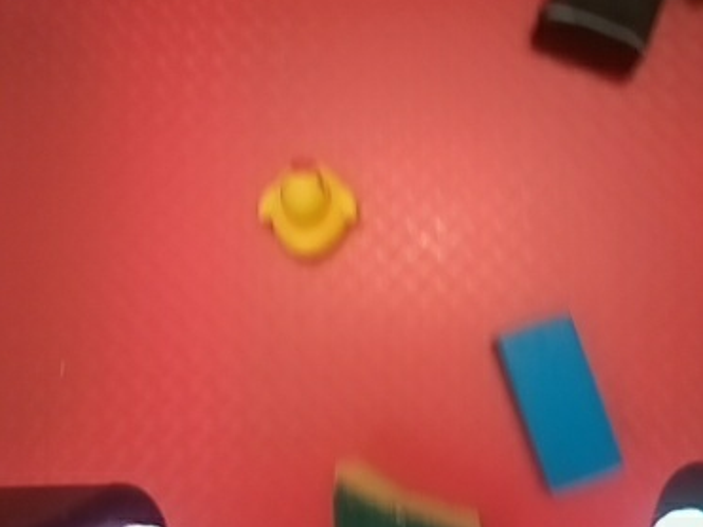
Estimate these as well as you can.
Distance of the point at (x=444, y=482) from the lens in centimeters? Its depth is about 24.1 cm.
distance camera the point at (x=71, y=120)
Report lengths in centimeters. 26.9 cm.
Depth of the point at (x=154, y=285) from the viewer in centimeters? About 25.8 cm.
